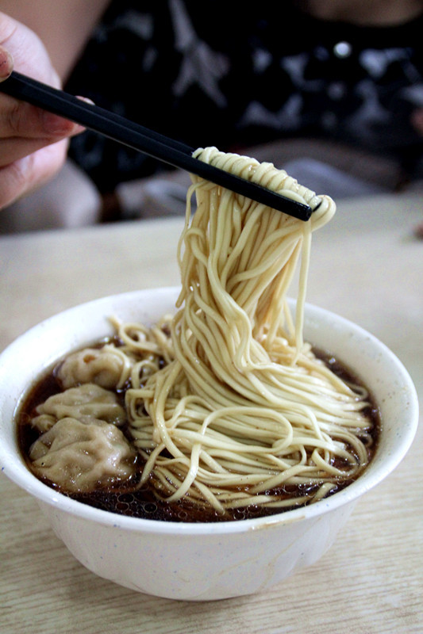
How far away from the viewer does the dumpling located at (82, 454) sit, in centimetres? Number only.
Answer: 32.4
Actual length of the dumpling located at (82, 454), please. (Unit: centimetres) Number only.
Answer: 4.3
